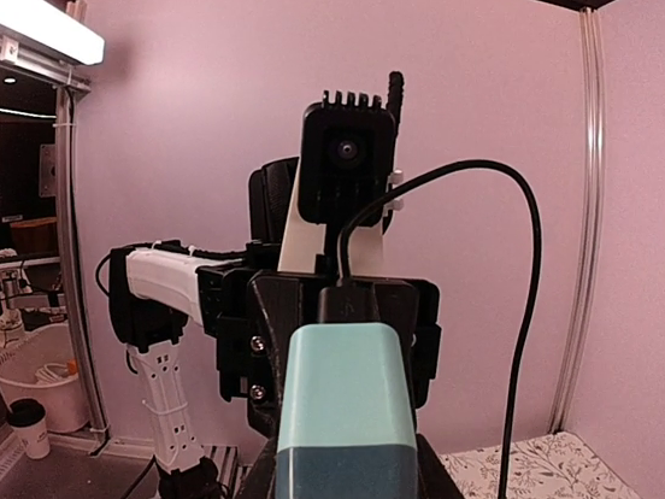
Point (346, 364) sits 8 cm from the camera.
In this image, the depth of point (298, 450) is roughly 7 cm.
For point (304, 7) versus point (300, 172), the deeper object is point (304, 7).
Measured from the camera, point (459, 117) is 68 cm away.
